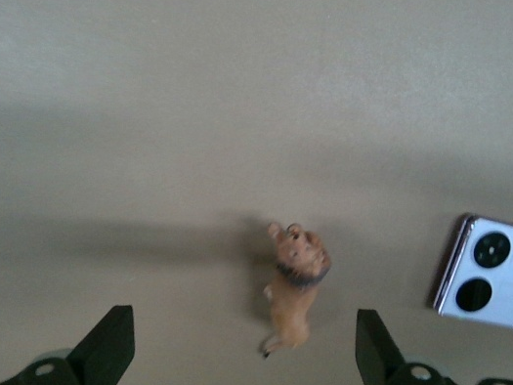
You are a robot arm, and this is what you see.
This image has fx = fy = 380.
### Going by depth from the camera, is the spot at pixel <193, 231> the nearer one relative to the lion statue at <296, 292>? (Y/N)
N.

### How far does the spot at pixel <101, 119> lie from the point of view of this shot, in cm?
26.1 cm.

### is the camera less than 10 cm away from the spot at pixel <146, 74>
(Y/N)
N.

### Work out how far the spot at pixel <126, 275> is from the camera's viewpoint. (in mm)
287 mm.

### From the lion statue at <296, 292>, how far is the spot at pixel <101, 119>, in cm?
17.5 cm.

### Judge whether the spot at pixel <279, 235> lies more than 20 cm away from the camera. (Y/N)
Y.

